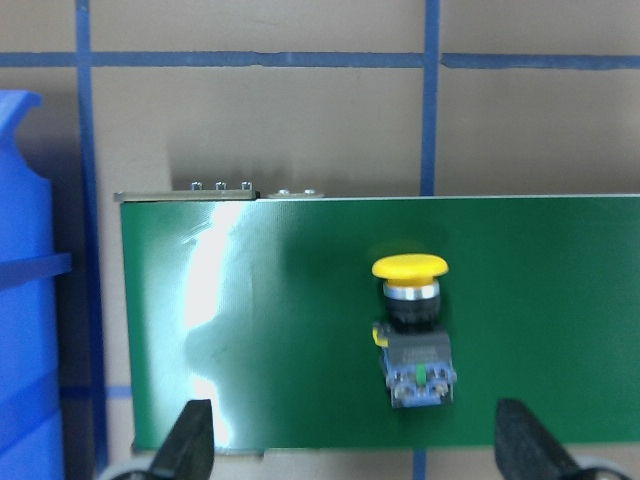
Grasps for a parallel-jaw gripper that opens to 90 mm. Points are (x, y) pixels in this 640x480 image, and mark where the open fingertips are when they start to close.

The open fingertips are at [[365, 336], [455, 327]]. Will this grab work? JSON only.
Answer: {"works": true}

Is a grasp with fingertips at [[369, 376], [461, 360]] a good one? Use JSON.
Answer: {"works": true}

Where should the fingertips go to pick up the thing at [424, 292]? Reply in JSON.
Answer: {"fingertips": [[358, 336], [462, 331]]}

